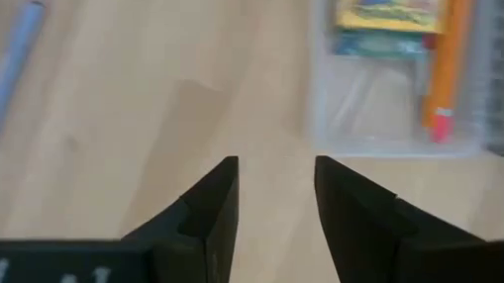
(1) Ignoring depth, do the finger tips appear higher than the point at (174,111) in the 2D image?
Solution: no
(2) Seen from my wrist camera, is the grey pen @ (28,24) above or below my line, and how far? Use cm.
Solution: up: 3.5
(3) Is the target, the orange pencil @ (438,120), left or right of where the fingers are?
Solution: right
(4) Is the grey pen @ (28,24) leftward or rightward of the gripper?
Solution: left
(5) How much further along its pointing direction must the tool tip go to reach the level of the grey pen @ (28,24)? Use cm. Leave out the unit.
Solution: 16.8
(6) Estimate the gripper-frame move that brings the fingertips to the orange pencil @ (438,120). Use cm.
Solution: right: 14.4 / down: 3.9 / forward: 14.7
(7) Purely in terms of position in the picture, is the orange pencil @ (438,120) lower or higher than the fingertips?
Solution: higher
